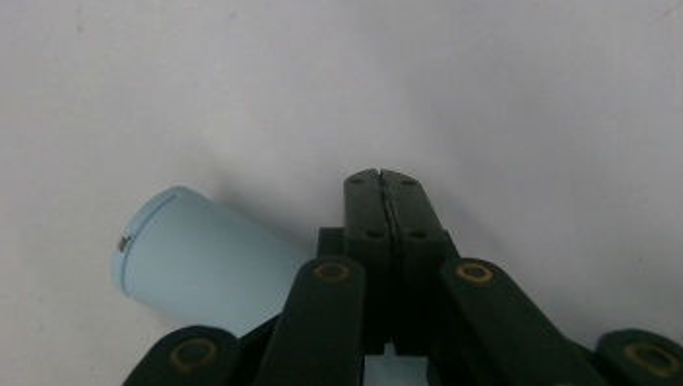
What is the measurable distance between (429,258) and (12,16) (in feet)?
0.49

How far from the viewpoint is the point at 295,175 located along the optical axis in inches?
4.78

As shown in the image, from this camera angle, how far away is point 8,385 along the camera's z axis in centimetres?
12.5

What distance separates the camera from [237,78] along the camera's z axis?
12.5cm

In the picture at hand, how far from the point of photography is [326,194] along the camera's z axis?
4.74 inches

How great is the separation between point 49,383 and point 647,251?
17.5 centimetres

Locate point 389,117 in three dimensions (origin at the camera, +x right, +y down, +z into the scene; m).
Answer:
(0.014, -0.022, 0.120)

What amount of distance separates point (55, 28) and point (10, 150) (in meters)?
0.04

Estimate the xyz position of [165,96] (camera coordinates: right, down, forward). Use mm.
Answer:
(-52, -29, 126)

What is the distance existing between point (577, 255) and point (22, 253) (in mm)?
162

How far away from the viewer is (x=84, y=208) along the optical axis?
0.13 metres

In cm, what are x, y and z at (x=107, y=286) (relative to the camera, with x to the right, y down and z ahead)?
(-6.9, 2.8, 12.4)

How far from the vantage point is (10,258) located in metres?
0.13

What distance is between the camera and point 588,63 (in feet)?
0.38

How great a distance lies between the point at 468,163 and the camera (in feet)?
0.39

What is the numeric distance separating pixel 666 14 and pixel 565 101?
37 mm

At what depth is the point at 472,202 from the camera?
0.12m

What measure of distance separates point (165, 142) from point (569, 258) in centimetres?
11.9
